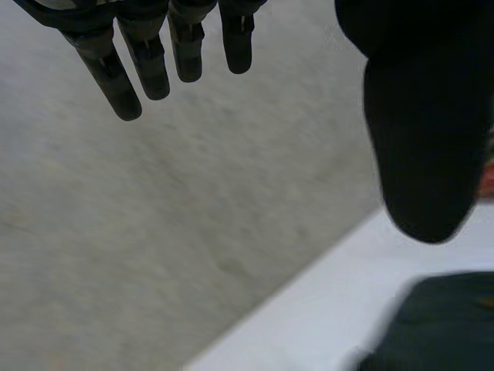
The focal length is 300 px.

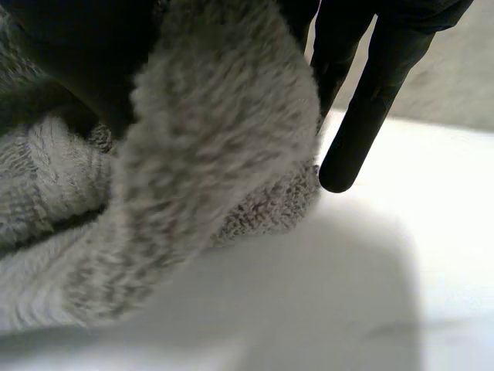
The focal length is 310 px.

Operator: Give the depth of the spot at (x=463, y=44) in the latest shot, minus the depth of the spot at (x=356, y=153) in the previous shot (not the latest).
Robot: -31.6 cm.
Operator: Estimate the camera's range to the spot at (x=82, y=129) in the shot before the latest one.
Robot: 58.2 cm.
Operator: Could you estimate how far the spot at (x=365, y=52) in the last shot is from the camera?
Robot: 53.2 cm.
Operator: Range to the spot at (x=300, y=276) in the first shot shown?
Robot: 67.6 cm.
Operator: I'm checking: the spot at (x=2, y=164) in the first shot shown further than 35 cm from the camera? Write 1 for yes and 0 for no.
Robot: 1
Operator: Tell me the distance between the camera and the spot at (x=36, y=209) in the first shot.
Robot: 53.7 cm.
